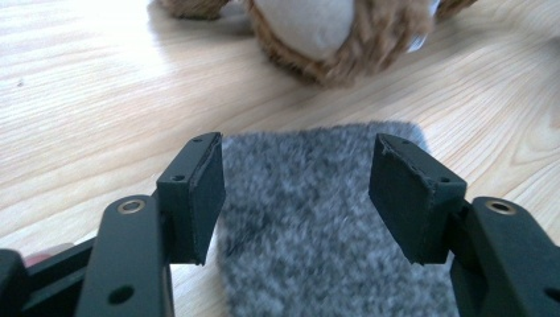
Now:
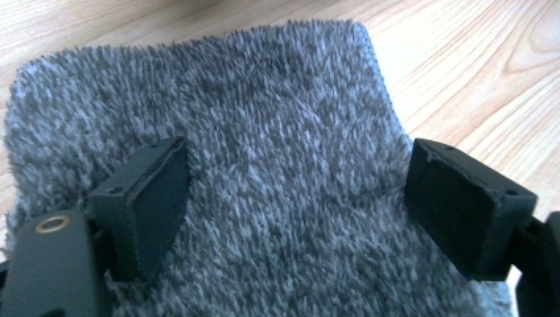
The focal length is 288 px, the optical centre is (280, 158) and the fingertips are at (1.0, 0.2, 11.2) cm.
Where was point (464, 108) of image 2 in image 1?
[485, 189]
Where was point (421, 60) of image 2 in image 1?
[454, 150]
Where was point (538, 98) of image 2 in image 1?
[536, 185]
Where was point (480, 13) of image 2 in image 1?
[491, 118]
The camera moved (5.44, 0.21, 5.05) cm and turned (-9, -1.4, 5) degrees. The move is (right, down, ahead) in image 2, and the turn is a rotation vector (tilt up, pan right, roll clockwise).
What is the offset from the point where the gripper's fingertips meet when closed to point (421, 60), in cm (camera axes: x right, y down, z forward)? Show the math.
In image 1: (454, 150)
Lens distortion: small
Without the rotation = (454, 150) rotated by (9, 1.4, -5) degrees = (464, 88)
Shift in x = 464 - 421 = 43 px
Pixels from centre = 464 - 280 = 184 px
Depth = (focal length * move right - pixels from centre * move ahead) / shift = (288 * 5.44 - 184 * 5.05) / 43 = (1566.72 - 929.2) / 43 = 637.52 / 43 = 14.8 cm
Right of the camera: about 7.4 cm
Down from the camera: about -5.2 cm
Offset = (right, down, depth) - fingertips = (7.4, -5.2, 14.8) - (1.0, 0.2, 11.2) = (6.4, -5.4, 3.6) cm
Would closing now pinch that exact spot? no
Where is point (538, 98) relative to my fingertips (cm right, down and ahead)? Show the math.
In image 1: (536, 185)
Lens distortion: small
Without the rotation = (536, 185) rotated by (9, 1.4, -5) degrees = (549, 116)
Shift in y = 116 - 98 = 18 px
Pixels from centre = 116 - 158 = -42 px
Depth = (focal length * move down - pixels from centre * move ahead) / shift = (288 * 0.21 - (-42) * 5.05) / 18 = (60.48 - (-212.1)) / 18 = 272.58 / 18 = 15.1 cm
Right of the camera: about 13.7 cm
Down from the camera: about -3.2 cm
Offset = (right, down, depth) - fingertips = (13.7, -3.2, 15.1) - (1.0, 0.2, 11.2) = (12.7, -3.4, 3.9) cm
Would closing now pinch that exact spot? no
